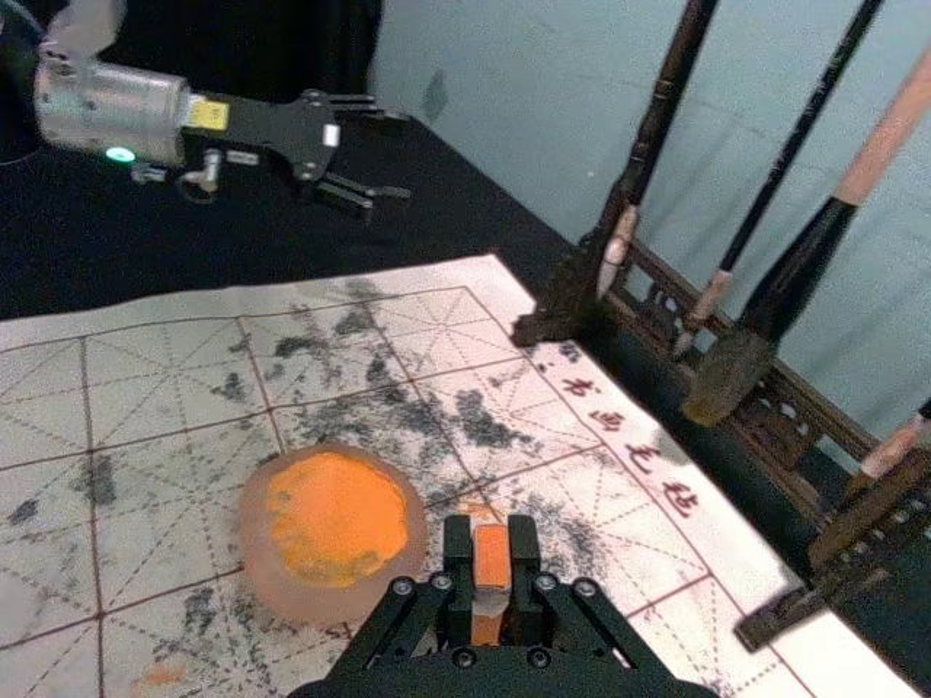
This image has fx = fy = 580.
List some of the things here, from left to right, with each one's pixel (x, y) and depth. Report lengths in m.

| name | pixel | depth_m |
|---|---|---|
| white calligraphy felt mat | [131, 434] | 0.331 |
| round orange paint dish | [325, 528] | 0.290 |
| calligraphy brush | [621, 211] | 0.390 |
| calligraphy brush | [736, 362] | 0.303 |
| dark wooden brush rack | [784, 419] | 0.313 |
| calligraphy brush | [889, 452] | 0.254 |

